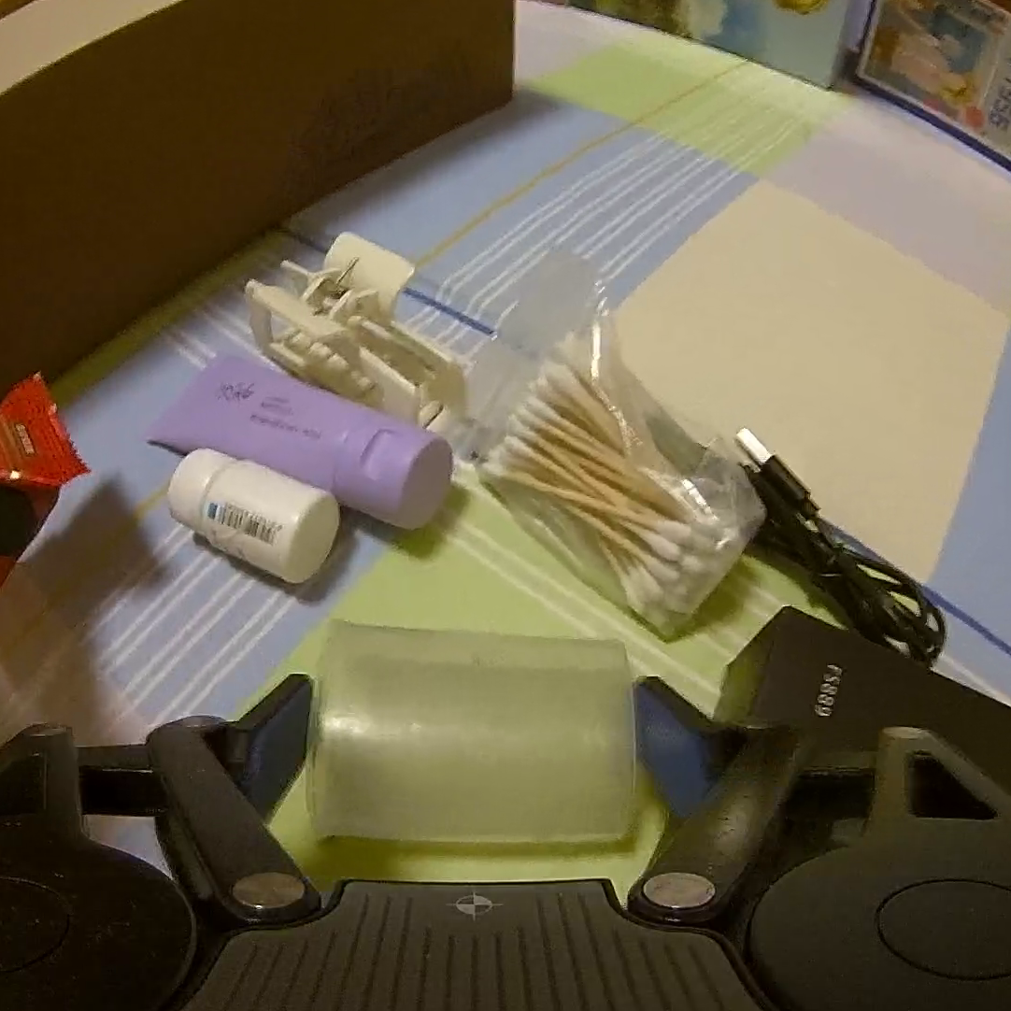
**Question:** Give me the depth of the white clip seen at (342, 340). A rough figure will do.
**Answer:** About 20 cm.

**Question:** Verify: width of the small white bottle seen at (275, 521) > 5 cm? (Y/N)
**Answer:** N.

**Question:** For this image, determine the depth of the small white bottle seen at (275, 521). A rough figure will do.
**Answer:** About 18 cm.

